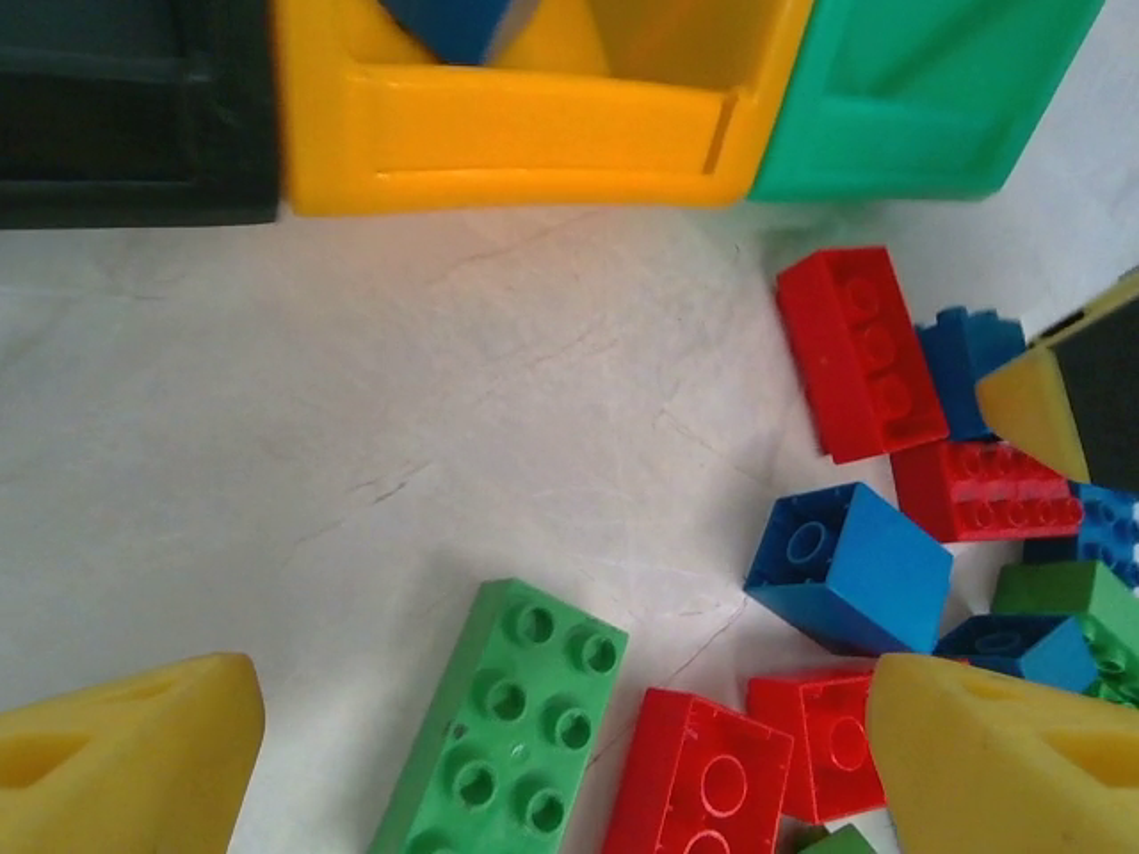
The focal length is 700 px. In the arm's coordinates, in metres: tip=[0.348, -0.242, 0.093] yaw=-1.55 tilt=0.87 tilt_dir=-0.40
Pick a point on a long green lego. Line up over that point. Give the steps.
Long green lego: at (508, 732)
Spot straight below the gripper: (431, 682)
Error right in the image ≈ 0.013 m
Error up in the image ≈ -0.009 m
Image right, in the arm's axes = (cos(yaw), sin(yaw)) = (cos(-1.55), sin(-1.55)) = (0.021, -1.000)
Image up, in the arm's axes = (-sin(yaw), cos(yaw)) = (1.000, 0.021)
Move = error right × image right + error up × image up = 0.013 × (0.021, -1.000) + (-0.009) × (1.000, 0.021) = (-0.009, -0.013) m
Goal = tip + move = (0.348, -0.242) + (-0.009, -0.013) = (0.339, -0.255) m
Distance to move = √((-0.009)² + (-0.013)²) = 0.016 m
Lined up to begin with (within 0.02 m)? 0.016 < 0.02, so yes
